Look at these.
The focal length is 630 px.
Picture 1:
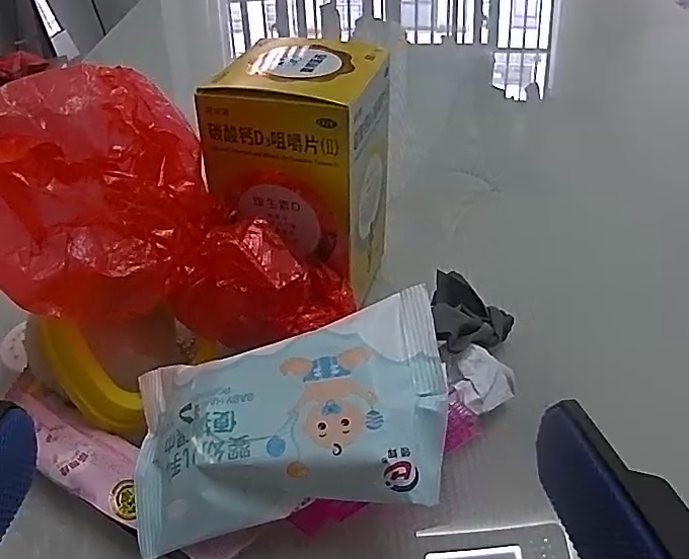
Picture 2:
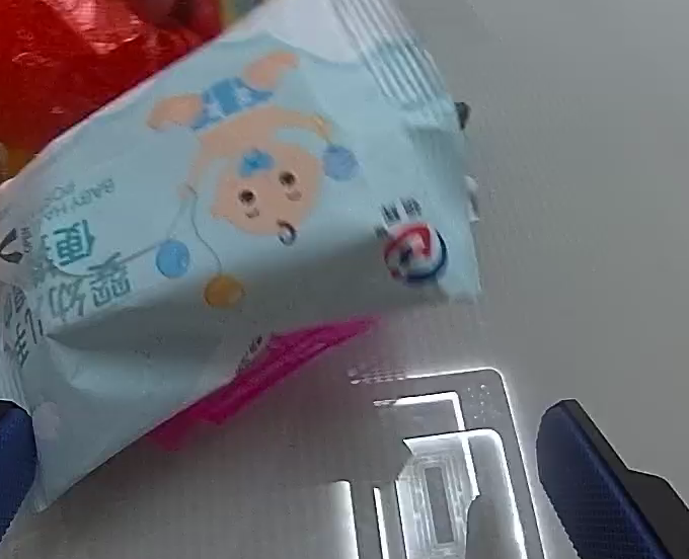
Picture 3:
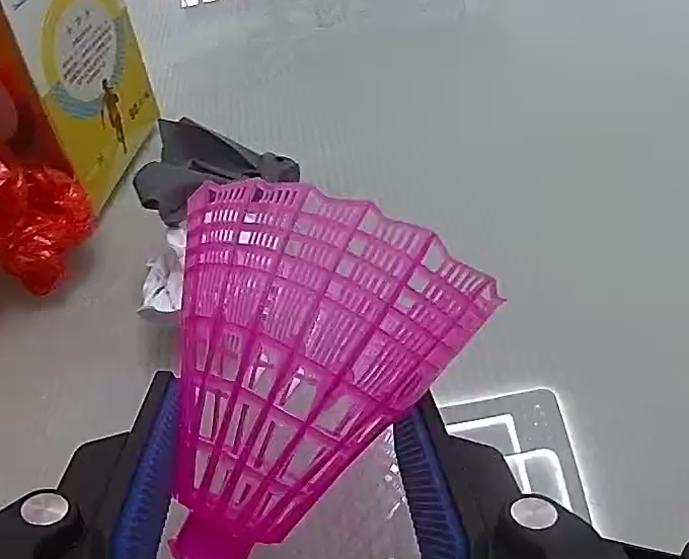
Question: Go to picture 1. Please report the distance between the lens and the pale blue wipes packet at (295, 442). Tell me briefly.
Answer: It's about 176 mm away.

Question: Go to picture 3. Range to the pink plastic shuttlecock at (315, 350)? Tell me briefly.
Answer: Close to 100 mm.

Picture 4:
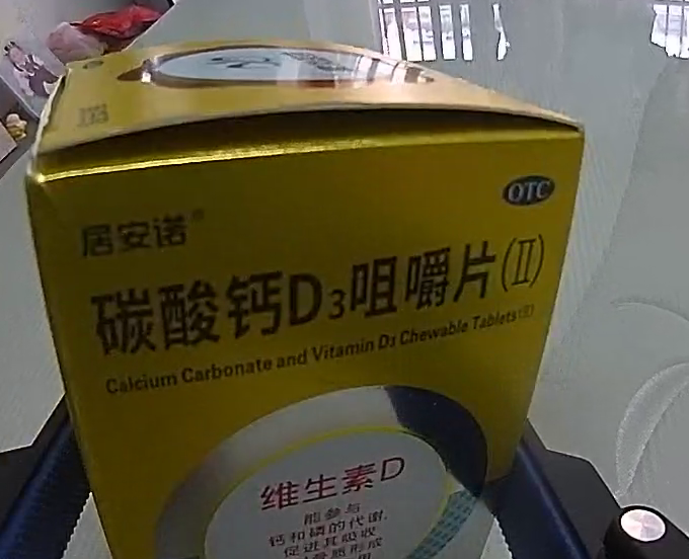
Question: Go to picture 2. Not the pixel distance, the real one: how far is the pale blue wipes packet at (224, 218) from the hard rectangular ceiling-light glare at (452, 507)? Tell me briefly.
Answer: Around 82 mm, point to point.

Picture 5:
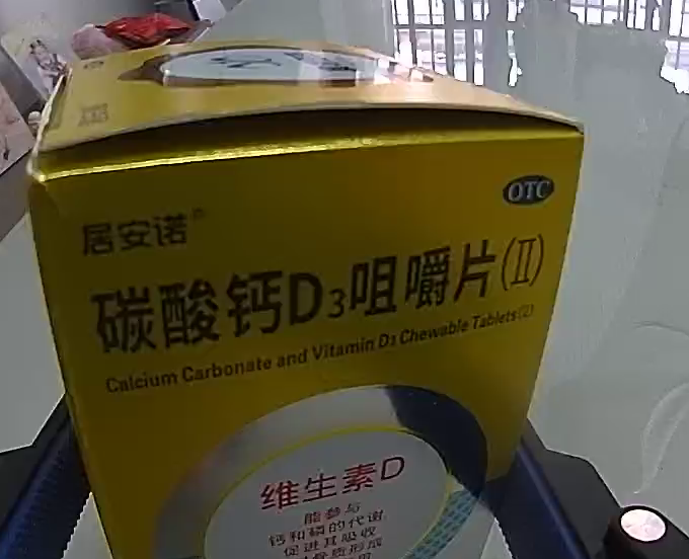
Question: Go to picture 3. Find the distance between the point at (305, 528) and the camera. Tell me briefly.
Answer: I'd estimate 150 mm.

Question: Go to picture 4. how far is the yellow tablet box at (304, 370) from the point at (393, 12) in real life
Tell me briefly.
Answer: Looks like 432 mm.

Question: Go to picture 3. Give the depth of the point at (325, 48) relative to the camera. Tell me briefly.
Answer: Estimated at 295 mm.

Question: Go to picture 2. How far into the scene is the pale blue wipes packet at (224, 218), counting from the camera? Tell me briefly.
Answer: Roughly 91 mm.

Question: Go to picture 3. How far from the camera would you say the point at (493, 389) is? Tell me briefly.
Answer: Close to 171 mm.

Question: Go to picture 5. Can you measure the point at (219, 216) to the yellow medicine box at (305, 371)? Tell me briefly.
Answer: Somewhere around 24 mm.

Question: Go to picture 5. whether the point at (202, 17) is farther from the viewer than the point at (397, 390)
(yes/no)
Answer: yes

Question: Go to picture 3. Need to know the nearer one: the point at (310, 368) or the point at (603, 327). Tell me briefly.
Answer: the point at (310, 368)

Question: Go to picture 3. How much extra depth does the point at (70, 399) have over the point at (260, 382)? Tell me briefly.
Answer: Looks like 77 mm.

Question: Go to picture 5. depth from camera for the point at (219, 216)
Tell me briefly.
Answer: The camera is 62 mm from the point at (219, 216).

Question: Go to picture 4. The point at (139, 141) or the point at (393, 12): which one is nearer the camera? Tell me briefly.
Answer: The nearer one is the point at (139, 141).

